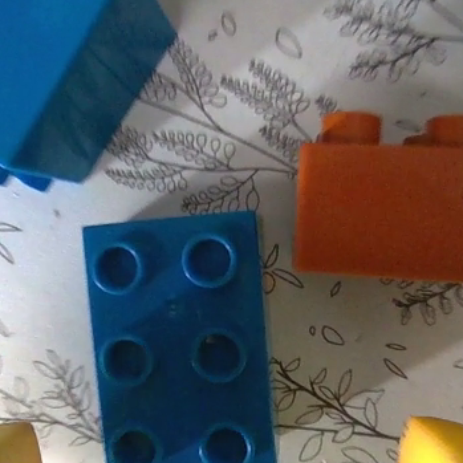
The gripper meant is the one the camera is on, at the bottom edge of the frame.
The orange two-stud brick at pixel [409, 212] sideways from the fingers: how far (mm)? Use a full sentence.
Relative to the jaws, the side-to-side position of the orange two-stud brick at pixel [409, 212] is 27 millimetres to the right.
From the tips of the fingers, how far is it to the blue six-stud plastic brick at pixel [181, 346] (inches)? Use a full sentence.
From the end effector fingertips to the blue six-stud plastic brick at pixel [181, 346] it is 0.8 inches.
